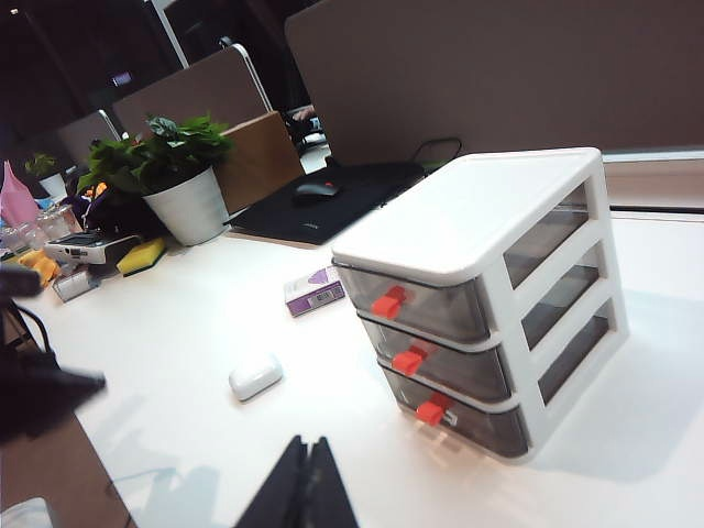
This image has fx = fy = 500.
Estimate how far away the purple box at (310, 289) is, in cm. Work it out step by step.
Real size: about 4.6 cm
Opposite edges: (305, 276), (318, 307)
Size in pixels = sqrt((318 - 305)^2 + (307 - 276)^2) = 34 px
Distance = focal length * real size / size in pixels = 500 * 4.6 / 34 = 67.6 cm
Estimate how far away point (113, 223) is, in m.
1.15
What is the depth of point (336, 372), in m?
0.50
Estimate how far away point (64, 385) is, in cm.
33.8
